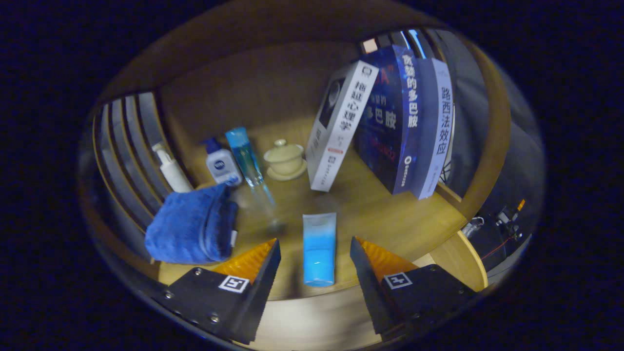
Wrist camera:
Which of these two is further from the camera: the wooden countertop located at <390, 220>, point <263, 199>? Point <263, 199>.
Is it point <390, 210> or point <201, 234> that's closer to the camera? Point <201, 234>.
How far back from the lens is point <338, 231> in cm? 20.2 centimeters.
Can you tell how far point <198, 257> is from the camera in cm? 13.9 centimeters.
